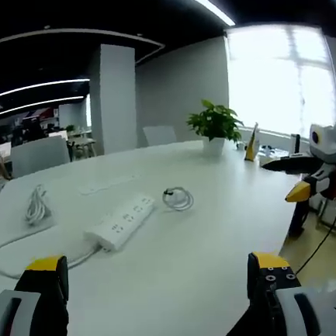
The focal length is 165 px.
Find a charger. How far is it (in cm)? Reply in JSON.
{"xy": [177, 197], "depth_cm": 49.1}
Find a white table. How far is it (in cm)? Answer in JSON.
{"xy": [209, 244], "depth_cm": 31.1}
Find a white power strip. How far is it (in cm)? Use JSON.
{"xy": [120, 222], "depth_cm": 35.1}
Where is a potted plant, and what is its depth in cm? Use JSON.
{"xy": [216, 126], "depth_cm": 88.3}
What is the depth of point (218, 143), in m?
0.95
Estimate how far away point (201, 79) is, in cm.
230.9
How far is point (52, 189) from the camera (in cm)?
59.6
